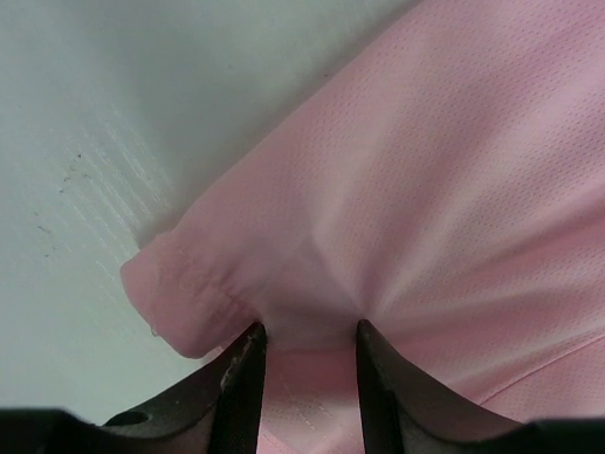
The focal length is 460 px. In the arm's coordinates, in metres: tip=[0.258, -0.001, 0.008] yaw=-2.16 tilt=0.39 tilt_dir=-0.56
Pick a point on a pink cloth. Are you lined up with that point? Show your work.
Pink cloth: at (471, 194)
Going straight down, the gripper lands at: (305, 328)
Error right in the picture ≈ 0.045 m
Error up in the picture ≈ 0.047 m
Picture right, in the arm's axes = (cos(yaw), sin(yaw)) = (cos(-2.16), sin(-2.16)) = (-0.556, -0.831)
Picture up, in the arm's axes = (-sin(yaw), cos(yaw)) = (0.831, -0.556)
Move = error right · picture right + error up · picture up = 0.045 · (-0.556, -0.831) + 0.047 · (0.831, -0.556) = (0.014, -0.064) m
Goal = tip + move = (0.258, -0.001) + (0.014, -0.064) = (0.272, -0.065) m
Distance to move = √(0.014² + (-0.064)²) = 0.066 m
Lined up (within 0.02 m)? 0.066 ≥ 0.02, so no
